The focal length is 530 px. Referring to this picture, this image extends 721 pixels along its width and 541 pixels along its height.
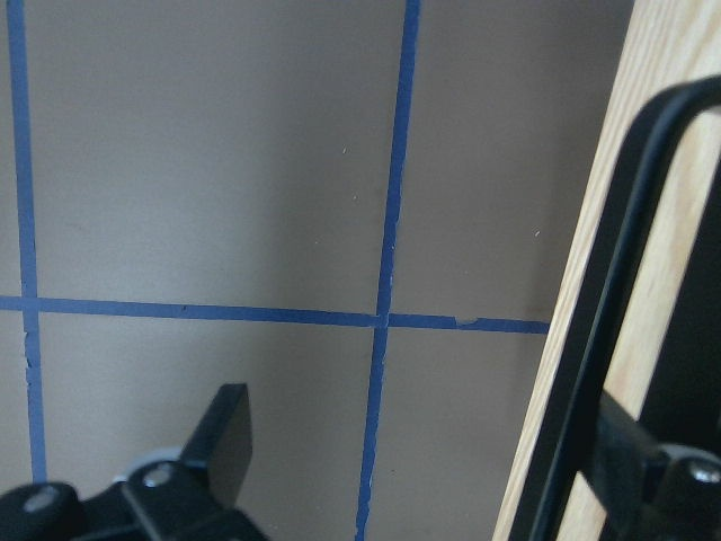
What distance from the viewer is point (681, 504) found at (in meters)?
0.09

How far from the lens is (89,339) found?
0.36 m

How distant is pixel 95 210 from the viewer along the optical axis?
346 mm

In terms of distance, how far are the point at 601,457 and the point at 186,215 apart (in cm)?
30.0

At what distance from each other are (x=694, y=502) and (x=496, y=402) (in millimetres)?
321

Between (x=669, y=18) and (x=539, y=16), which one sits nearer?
(x=669, y=18)

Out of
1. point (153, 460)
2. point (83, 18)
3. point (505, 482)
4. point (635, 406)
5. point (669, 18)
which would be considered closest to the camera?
point (635, 406)

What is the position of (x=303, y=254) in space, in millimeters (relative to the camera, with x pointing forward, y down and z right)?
(365, -10, -46)

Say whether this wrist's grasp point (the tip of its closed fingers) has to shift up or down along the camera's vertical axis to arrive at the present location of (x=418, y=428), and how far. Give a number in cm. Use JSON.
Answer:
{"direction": "down", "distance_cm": 8.4}

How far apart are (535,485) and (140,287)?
0.994ft

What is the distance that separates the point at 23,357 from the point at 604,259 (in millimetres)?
388

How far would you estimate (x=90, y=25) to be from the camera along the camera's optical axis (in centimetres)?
32.1

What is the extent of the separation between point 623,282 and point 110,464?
395 mm

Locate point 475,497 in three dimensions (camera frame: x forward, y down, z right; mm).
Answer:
(422, 184, 85)

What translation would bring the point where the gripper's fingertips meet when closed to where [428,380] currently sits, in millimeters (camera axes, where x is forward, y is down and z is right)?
(235, 45, 32)

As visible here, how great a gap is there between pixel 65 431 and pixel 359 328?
0.736 feet

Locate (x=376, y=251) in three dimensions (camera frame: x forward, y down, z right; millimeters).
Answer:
(369, -12, 5)

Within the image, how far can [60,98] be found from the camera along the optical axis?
1.080 ft

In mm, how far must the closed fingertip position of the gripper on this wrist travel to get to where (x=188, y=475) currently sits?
74

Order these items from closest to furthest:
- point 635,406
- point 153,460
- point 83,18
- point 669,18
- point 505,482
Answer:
1. point 635,406
2. point 669,18
3. point 83,18
4. point 153,460
5. point 505,482

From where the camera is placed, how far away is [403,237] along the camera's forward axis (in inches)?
14.49

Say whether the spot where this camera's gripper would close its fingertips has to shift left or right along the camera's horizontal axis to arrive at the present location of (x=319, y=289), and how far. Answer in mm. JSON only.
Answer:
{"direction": "left", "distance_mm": 47}

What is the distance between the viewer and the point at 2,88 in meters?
0.33

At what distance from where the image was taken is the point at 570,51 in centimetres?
35.0

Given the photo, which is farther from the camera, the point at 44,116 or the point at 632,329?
the point at 44,116

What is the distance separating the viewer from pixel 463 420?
40.5 cm

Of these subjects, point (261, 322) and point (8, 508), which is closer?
point (8, 508)
